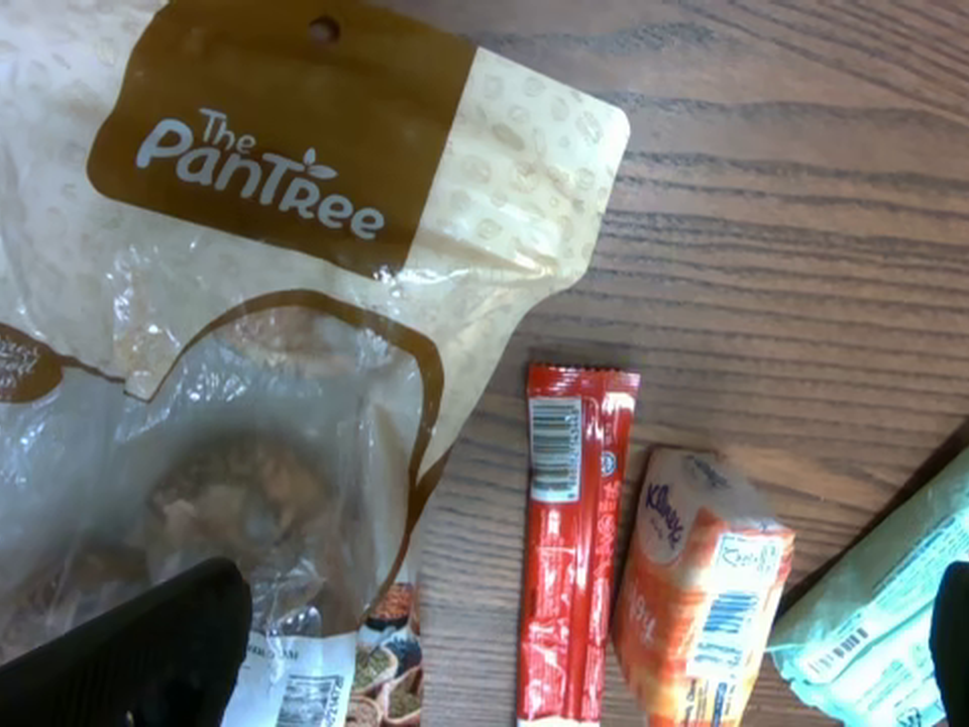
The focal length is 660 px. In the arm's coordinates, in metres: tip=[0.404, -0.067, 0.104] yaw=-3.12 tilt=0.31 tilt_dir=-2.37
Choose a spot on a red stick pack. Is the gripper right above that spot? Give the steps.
Red stick pack: pixel (578, 396)
Where the gripper would land: (496, 390)
Gap right in the picture ≈ 0.024 m
Gap up in the picture ≈ -0.002 m
Picture right, in the arm's axes = (cos(yaw), sin(yaw)) = (cos(-3.12), sin(-3.12)) = (-1.000, -0.022)
Picture up, in the arm's axes = (-sin(yaw), cos(yaw)) = (0.022, -1.000)
Move = gap right · picture right + gap up · picture up = 0.024 · (-1.000, -0.022) + (-0.002) · (0.022, -1.000) = (-0.024, 0.001) m
Goal = tip + move = (0.404, -0.067) + (-0.024, 0.001) = (0.380, -0.066) m
Distance to move = √((-0.024)² + 0.001²) = 0.024 m
Lined up (within 0.02 m)? 0.024 ≥ 0.02, so no
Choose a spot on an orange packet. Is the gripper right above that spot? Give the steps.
Orange packet: pixel (709, 558)
Where the gripper would land: (496, 390)
Gap right in the picture ≈ 0.049 m
Gap up in the picture ≈ -0.034 m
Picture right, in the arm's axes = (cos(yaw), sin(yaw)) = (cos(-3.12), sin(-3.12)) = (-1.000, -0.022)
Picture up, in the arm's axes = (-sin(yaw), cos(yaw)) = (0.022, -1.000)
Move = gap right · picture right + gap up · picture up = 0.049 · (-1.000, -0.022) + (-0.034) · (0.022, -1.000) = (-0.050, 0.033) m
Goal = tip + move = (0.404, -0.067) + (-0.050, 0.033) = (0.354, -0.034) m
Distance to move = √((-0.050)² + 0.033²) = 0.060 m
Lined up (within 0.02 m)? 0.060 ≥ 0.02, so no
